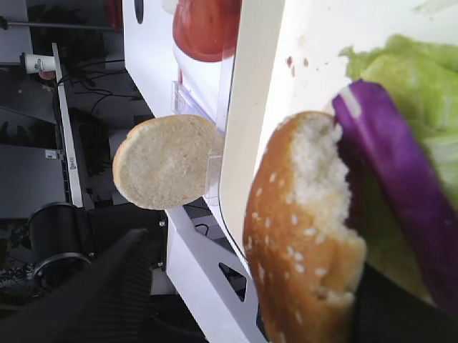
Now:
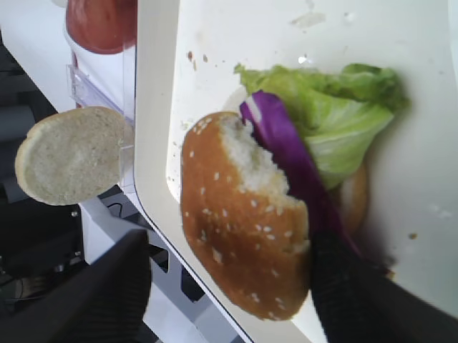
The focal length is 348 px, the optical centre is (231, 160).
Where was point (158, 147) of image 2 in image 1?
[246, 159]
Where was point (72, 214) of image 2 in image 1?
[160, 223]
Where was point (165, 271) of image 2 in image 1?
[242, 300]
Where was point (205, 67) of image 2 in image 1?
[305, 72]
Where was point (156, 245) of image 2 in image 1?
[236, 270]
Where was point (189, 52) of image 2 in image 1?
[289, 57]
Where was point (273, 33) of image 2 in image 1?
[389, 25]
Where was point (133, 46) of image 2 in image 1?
[232, 54]
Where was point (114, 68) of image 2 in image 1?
[213, 82]
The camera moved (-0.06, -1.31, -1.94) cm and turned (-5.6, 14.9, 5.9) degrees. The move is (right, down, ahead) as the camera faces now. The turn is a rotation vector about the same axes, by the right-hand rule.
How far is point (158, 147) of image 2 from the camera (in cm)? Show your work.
In image 1: (246, 159)
Lens distortion: small
Without the rotation = (246, 159) rotated by (5.6, -14.9, -5.9) degrees = (152, 128)
Parallax in y = 128 - 147 = -19 px
Pixels from centre = 128 - 160 = -32 px
Depth = (focal length * move down - pixels from centre * move ahead) / parallax = (348 * (-1.31) - (-32) * (-1.94)) / (-19) = (-455.88 - 62.08) / (-19) = -517.96 / (-19) = 27.3 cm
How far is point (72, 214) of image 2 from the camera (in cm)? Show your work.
In image 1: (160, 223)
Lens distortion: small
Without the rotation = (160, 223) rotated by (5.6, -14.9, -5.9) degrees = (66, 205)
Parallax in y = 205 - 214 = -9 px, too small to triangulate
Depth by eye: about 42.7 cm
